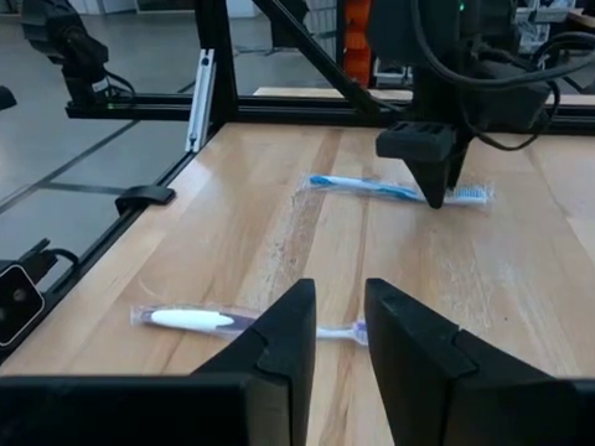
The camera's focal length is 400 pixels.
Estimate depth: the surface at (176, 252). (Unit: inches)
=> 14.3
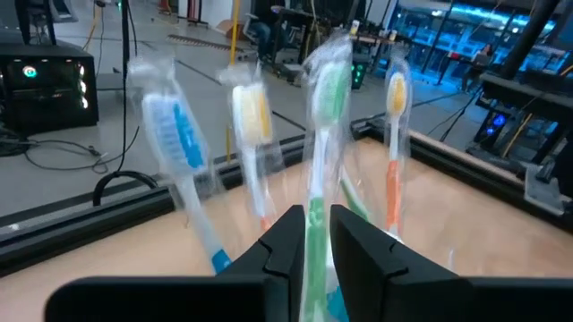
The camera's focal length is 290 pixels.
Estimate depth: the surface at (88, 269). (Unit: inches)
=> 8.3
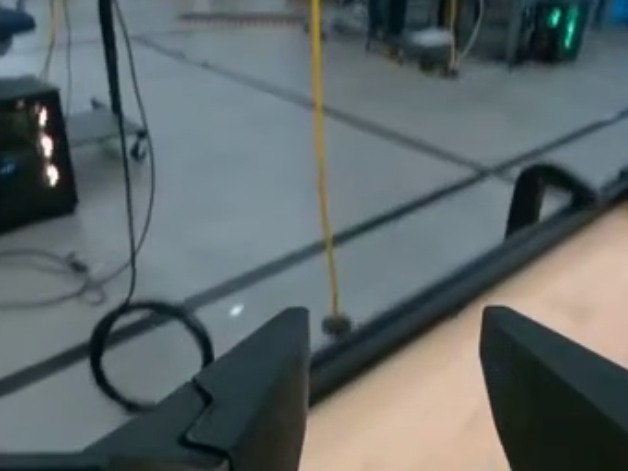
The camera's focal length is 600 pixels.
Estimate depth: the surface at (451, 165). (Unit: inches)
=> 107.4
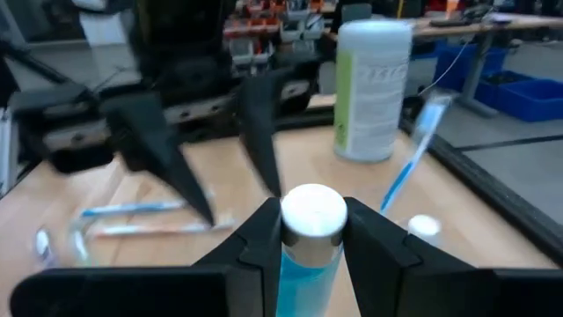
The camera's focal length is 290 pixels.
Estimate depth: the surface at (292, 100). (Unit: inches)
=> 8.6
